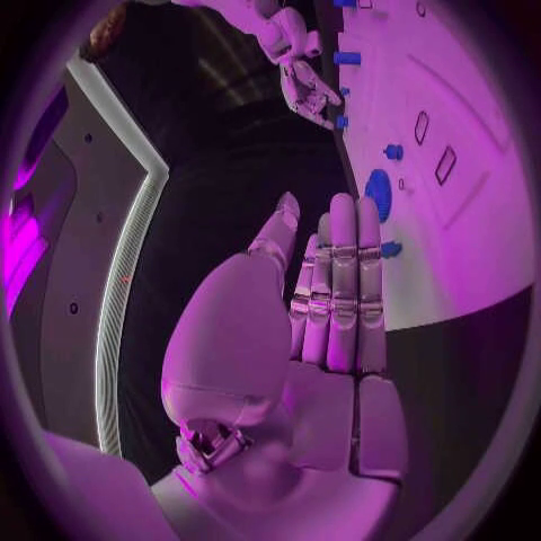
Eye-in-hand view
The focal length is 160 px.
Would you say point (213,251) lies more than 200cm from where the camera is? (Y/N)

N.

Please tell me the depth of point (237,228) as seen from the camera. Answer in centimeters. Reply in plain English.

85.6cm.

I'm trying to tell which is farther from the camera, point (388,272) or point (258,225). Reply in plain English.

Point (258,225) is the more distant one.

